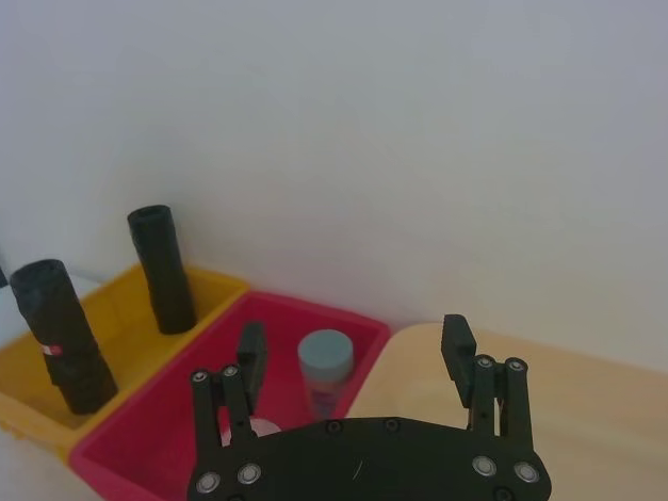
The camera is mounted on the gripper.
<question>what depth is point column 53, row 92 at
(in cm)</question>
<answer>I'd say 49.9 centimetres.</answer>
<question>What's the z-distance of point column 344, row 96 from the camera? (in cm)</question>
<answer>Approximately 35.4 centimetres.</answer>
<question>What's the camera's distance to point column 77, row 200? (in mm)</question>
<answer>It's 578 millimetres away.</answer>
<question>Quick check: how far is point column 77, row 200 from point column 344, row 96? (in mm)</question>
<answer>They're about 432 millimetres apart.</answer>
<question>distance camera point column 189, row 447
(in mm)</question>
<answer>It's about 386 millimetres away.</answer>
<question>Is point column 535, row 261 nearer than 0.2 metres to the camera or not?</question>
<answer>No.</answer>
